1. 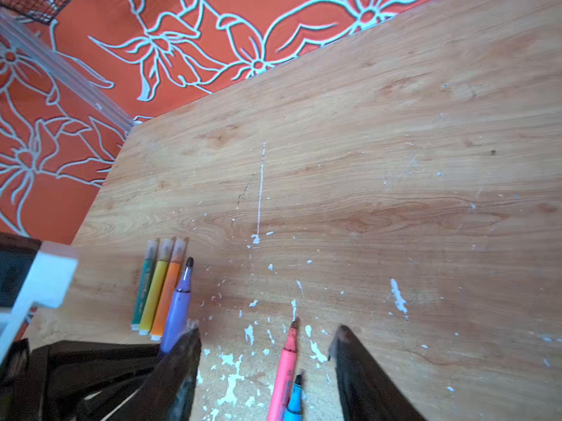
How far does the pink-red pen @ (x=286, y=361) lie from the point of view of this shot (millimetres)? approx. 230 millimetres
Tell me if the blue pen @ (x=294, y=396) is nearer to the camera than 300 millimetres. yes
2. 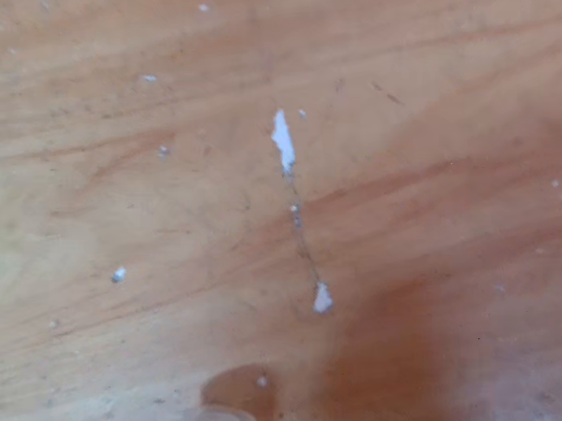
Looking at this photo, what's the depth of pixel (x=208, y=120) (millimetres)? approx. 124 millimetres
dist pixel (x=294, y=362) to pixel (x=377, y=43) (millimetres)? approx. 68 millimetres
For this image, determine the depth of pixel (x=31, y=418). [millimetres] approx. 130 millimetres
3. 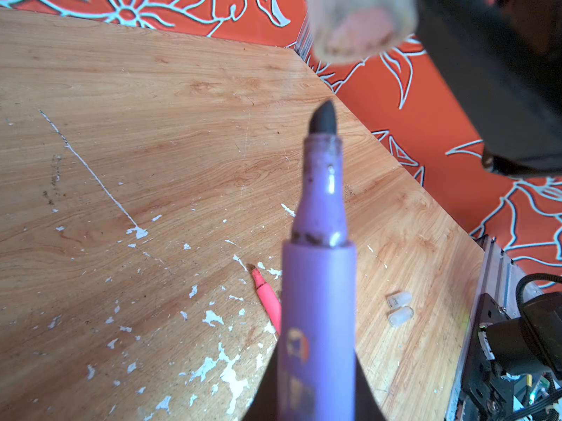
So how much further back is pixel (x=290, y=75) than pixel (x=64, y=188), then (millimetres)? approx. 327 millimetres
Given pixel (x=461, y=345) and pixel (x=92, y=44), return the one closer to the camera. pixel (x=461, y=345)
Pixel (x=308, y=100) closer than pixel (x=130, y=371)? no
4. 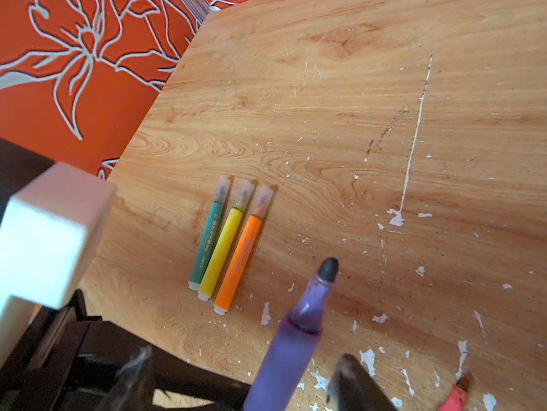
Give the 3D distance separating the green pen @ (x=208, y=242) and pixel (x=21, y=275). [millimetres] approx. 295 millimetres
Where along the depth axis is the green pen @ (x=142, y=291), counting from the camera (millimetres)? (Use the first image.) approx. 362 millimetres
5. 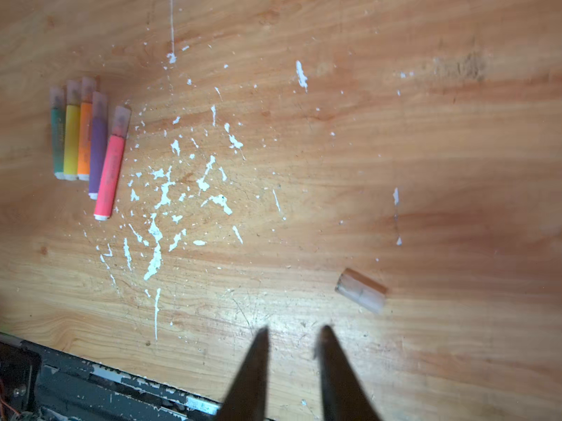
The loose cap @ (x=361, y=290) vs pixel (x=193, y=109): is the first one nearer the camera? yes
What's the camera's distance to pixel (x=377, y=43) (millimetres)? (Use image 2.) approx. 119 millimetres
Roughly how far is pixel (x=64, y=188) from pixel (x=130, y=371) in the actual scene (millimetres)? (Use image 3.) approx. 171 millimetres
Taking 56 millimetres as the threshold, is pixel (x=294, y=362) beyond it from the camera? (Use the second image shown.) yes
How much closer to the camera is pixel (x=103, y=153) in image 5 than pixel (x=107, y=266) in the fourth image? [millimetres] 165 millimetres
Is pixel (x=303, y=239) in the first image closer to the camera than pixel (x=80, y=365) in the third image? no
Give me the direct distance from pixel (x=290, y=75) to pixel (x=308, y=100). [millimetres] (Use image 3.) approx. 88 millimetres
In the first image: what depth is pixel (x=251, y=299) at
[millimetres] approx. 287 millimetres
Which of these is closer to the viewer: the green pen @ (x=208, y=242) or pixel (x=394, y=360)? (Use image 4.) pixel (x=394, y=360)
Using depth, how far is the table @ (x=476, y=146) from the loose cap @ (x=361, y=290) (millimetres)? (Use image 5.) approx. 133 millimetres
